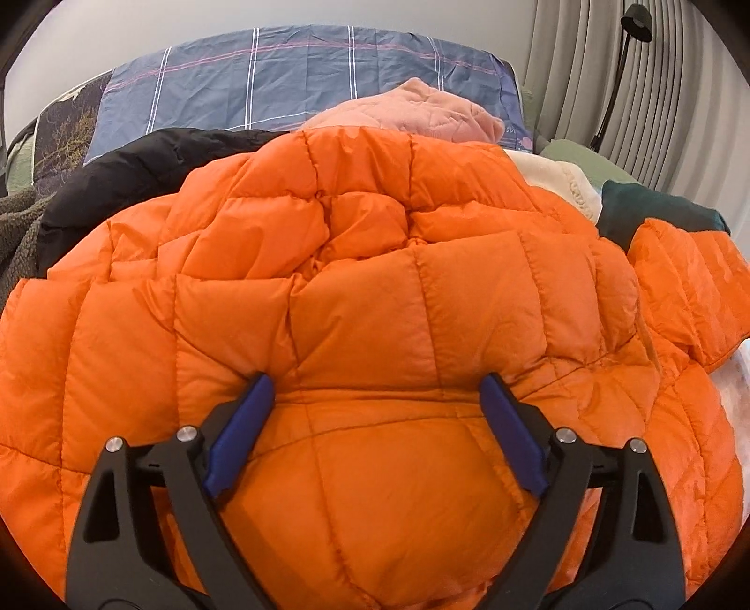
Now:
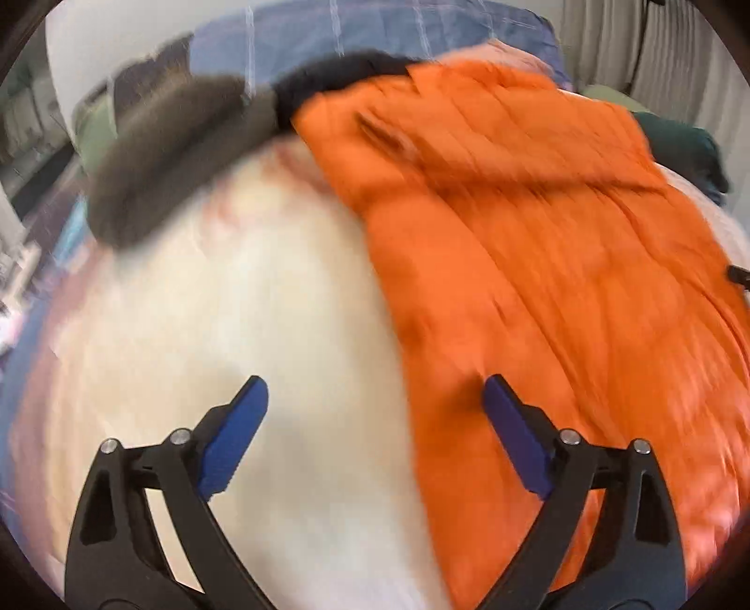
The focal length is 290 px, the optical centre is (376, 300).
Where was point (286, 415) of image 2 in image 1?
out of view
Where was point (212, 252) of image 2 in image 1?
out of view
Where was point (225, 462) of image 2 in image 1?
on the gripper
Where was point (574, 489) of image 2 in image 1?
on the gripper
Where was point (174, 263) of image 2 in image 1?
out of view
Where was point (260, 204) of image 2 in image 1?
out of view
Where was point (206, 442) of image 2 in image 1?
on the gripper
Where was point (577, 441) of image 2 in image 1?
on the gripper
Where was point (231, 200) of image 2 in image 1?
out of view
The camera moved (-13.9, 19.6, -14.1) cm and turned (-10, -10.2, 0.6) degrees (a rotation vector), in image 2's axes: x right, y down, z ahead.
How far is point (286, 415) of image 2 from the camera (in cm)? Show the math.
Same point in image 1: out of view, so can't triangulate
Depth by eye ≈ 12.6 cm
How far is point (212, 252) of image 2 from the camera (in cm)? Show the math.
Same point in image 1: out of view, so can't triangulate
Depth by eye ≈ 20.1 cm
